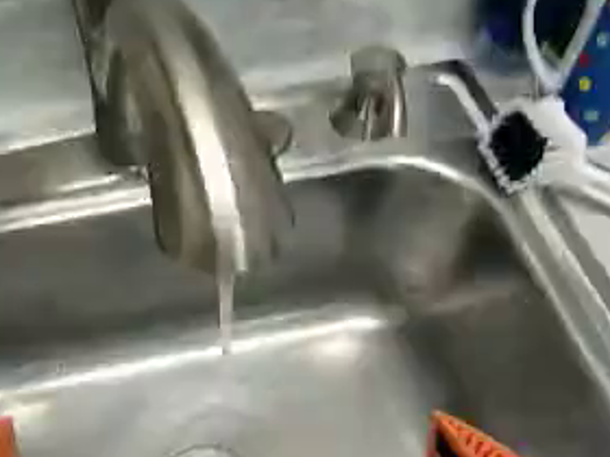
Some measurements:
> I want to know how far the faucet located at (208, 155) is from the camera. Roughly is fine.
18 cm.
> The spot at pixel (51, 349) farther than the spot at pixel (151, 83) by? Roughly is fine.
29 cm.
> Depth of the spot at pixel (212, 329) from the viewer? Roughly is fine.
53 cm.
